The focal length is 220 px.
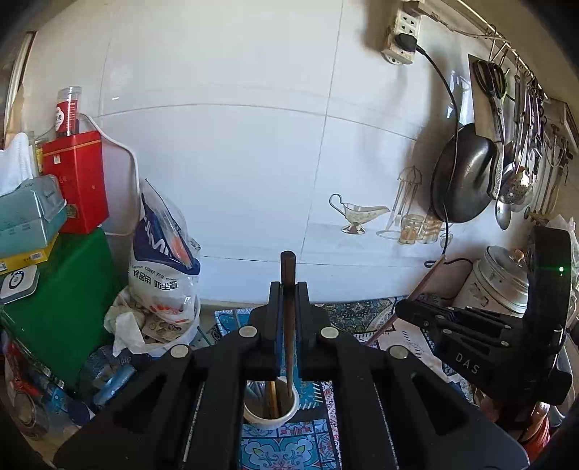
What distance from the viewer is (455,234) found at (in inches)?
18.54

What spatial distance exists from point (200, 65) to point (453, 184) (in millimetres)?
488

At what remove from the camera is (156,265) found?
0.32 metres

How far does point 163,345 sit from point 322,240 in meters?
0.36

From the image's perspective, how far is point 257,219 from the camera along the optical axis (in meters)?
0.41

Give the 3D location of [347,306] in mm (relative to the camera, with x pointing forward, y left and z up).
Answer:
(518, -143, -181)

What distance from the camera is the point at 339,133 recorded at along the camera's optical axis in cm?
34.2

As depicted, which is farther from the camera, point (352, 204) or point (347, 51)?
point (352, 204)

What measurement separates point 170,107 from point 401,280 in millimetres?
637

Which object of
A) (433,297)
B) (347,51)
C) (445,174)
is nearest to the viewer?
(347,51)

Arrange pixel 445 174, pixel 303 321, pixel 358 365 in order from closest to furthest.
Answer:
pixel 358 365 → pixel 303 321 → pixel 445 174

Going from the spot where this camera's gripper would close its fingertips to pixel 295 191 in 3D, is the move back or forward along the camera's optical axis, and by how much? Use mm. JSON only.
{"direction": "forward", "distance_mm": 256}

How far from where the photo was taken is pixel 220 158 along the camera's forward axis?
345 millimetres

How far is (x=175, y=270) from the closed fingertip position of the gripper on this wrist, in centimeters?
26.6

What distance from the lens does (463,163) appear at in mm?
301

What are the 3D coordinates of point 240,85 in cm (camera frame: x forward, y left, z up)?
(28.9, 7.8, 23.4)

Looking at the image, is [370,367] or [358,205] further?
[358,205]

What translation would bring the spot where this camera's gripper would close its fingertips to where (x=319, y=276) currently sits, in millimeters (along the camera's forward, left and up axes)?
(355, -65, -62)

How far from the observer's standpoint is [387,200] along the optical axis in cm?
40.9

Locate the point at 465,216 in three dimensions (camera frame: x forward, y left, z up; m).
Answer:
(0.375, -0.384, 0.037)

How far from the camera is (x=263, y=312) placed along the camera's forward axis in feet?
0.31

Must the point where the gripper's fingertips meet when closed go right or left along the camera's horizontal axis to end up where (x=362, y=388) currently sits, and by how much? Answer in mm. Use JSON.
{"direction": "right", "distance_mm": 21}

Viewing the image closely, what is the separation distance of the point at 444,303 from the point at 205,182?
73.3 cm

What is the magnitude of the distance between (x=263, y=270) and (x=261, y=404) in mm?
271

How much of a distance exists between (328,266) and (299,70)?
1.269 feet

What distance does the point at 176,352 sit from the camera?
0.06m
